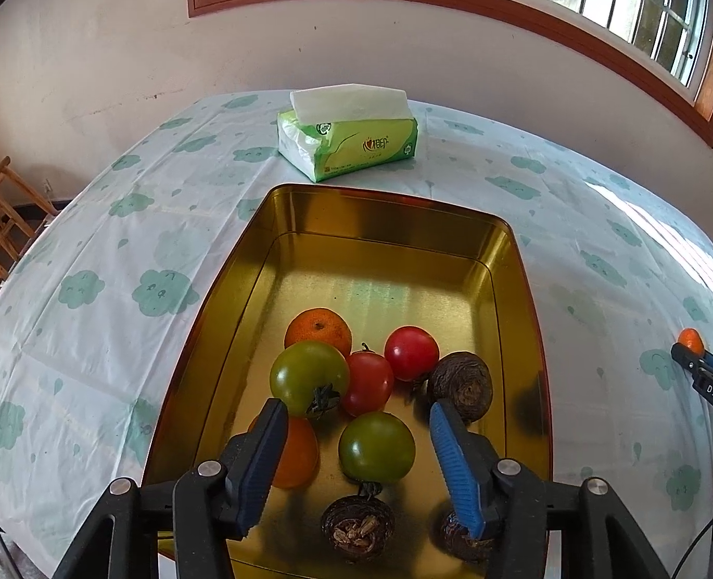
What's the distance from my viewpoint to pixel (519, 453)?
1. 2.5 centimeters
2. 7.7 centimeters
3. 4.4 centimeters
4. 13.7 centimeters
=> 4
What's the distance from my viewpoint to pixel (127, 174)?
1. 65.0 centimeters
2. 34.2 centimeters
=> 2
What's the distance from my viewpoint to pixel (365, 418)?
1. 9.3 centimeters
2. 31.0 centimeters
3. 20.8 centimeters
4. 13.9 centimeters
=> 4
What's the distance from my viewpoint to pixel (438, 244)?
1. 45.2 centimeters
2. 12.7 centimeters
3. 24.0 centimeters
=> 3
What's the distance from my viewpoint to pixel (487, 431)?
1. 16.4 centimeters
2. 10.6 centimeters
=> 1
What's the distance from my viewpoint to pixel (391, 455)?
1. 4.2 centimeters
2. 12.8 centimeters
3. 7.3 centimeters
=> 2
